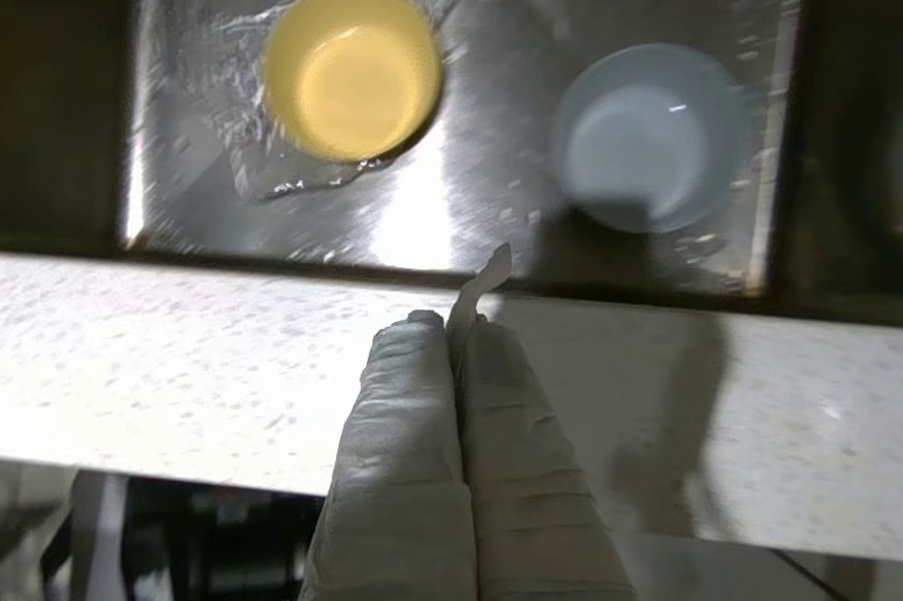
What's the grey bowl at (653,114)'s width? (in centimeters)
approx. 12.2 centimeters
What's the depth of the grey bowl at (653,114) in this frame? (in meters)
approx. 0.488 meters
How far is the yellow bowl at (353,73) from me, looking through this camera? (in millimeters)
approx. 516 millimeters
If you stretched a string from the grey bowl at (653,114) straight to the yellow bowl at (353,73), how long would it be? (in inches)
approx. 8.0 inches
